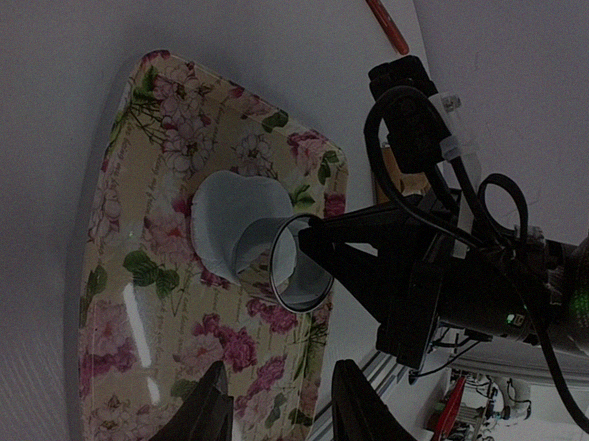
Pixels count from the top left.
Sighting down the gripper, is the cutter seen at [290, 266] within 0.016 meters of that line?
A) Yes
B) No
B

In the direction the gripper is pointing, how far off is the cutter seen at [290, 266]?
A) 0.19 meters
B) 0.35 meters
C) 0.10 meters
C

